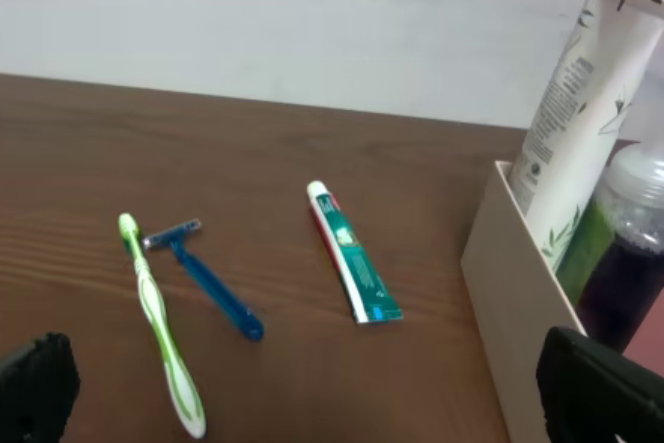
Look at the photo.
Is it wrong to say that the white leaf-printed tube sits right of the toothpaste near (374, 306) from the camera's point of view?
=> No.
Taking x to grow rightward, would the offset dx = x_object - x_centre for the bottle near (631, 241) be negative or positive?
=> Positive.
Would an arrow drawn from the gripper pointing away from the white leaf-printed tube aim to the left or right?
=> Left.
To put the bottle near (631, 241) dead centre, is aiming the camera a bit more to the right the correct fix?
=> Yes.
